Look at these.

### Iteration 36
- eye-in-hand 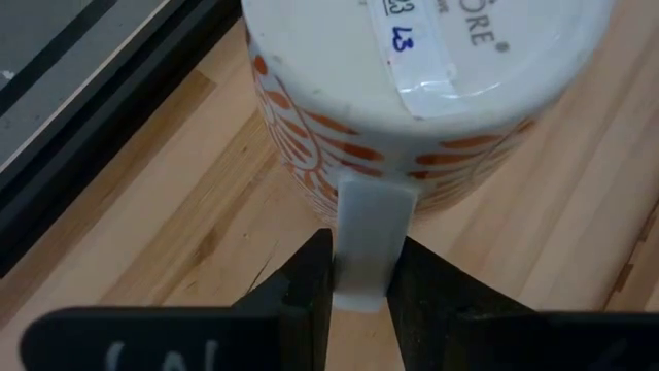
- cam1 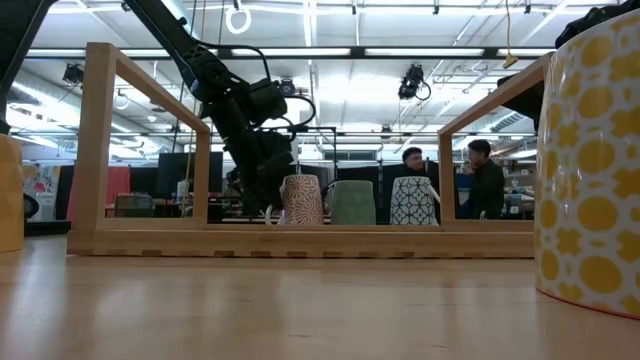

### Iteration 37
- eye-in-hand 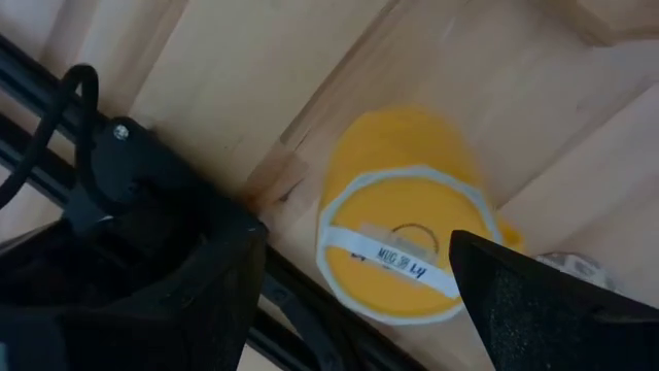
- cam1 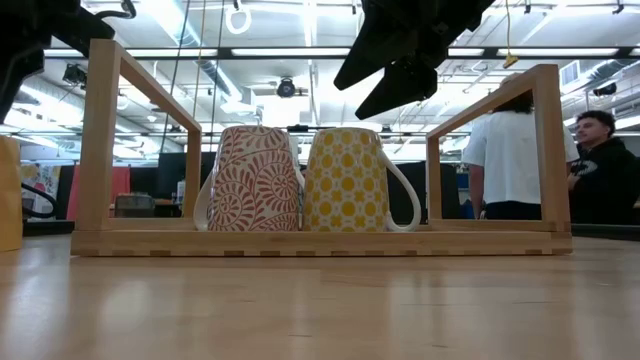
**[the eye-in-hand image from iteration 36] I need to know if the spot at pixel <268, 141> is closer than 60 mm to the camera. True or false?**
False.

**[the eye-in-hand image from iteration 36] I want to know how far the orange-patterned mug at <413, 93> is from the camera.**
Looking through the camera, the orange-patterned mug at <413, 93> is about 54 mm away.

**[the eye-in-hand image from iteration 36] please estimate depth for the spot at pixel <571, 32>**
Looking through the camera, the spot at pixel <571, 32> is about 56 mm away.

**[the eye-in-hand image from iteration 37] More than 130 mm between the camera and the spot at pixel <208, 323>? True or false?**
False.

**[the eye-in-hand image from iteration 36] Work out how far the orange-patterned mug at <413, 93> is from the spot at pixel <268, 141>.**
The actual distance between the orange-patterned mug at <413, 93> and the spot at pixel <268, 141> is close to 109 mm.

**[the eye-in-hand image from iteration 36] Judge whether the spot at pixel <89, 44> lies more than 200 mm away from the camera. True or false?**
False.

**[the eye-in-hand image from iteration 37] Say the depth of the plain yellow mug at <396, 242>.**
The distance between the lens and the plain yellow mug at <396, 242> is 131 mm.

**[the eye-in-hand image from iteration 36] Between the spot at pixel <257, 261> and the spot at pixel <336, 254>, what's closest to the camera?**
Of the spot at pixel <257, 261> and the spot at pixel <336, 254>, the shallower in depth is the spot at pixel <336, 254>.

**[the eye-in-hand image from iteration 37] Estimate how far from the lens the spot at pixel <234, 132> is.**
The distance from the camera to the spot at pixel <234, 132> is 226 mm.

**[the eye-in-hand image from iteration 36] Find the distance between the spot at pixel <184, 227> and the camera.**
Measured from the camera, the spot at pixel <184, 227> is 145 mm away.

